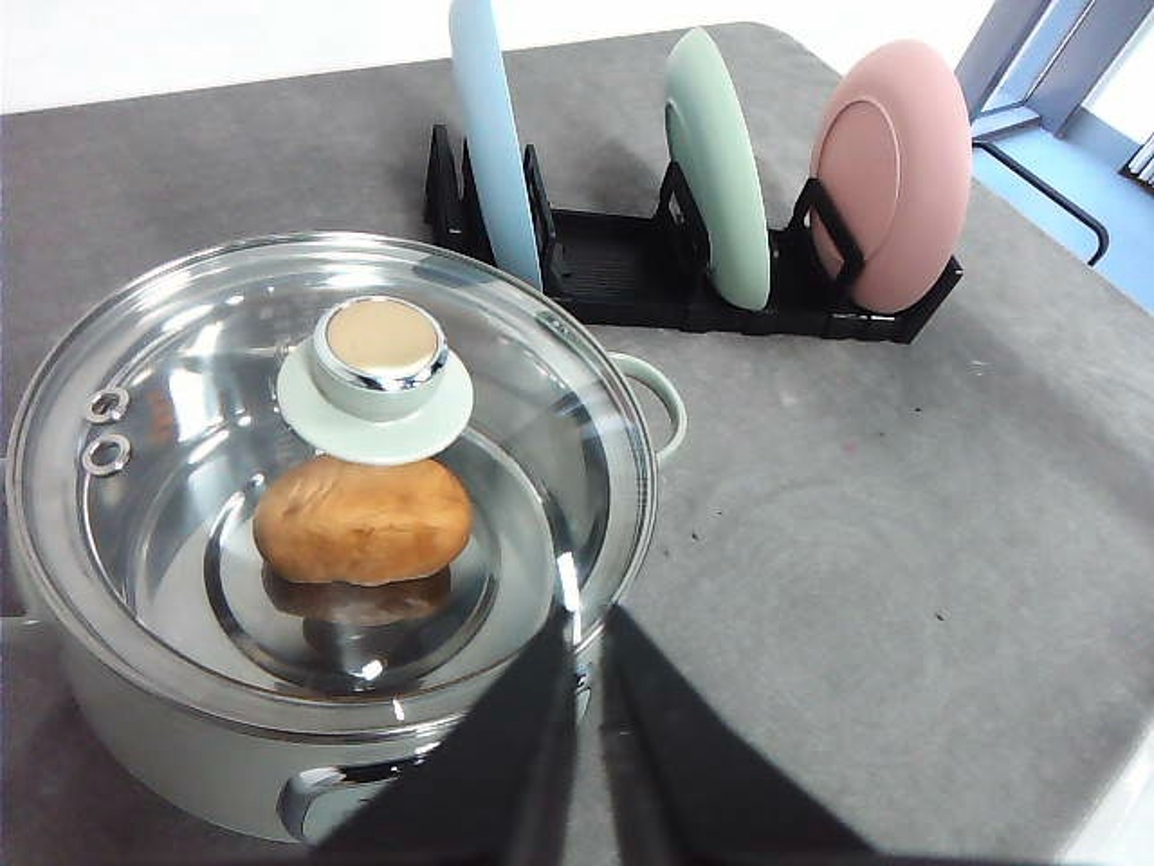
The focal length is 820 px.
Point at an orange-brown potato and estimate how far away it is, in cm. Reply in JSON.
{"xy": [361, 520], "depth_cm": 35.4}
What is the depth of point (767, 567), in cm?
51.5
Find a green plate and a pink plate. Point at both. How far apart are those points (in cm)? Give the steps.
Green plate: pixel (718, 165), depth ~ 54.1 cm
Pink plate: pixel (893, 172), depth ~ 57.6 cm
Gap across the image ~ 12.7 cm
Depth gap = 57.6 - 54.1 = 3.5 cm
Straight-line distance = sqrt(gap across the image**2 + depth gap**2) = sqrt(12.7**2 + 3.5**2) = 13.2 cm
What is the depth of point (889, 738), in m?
0.460
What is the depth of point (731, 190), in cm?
54.8
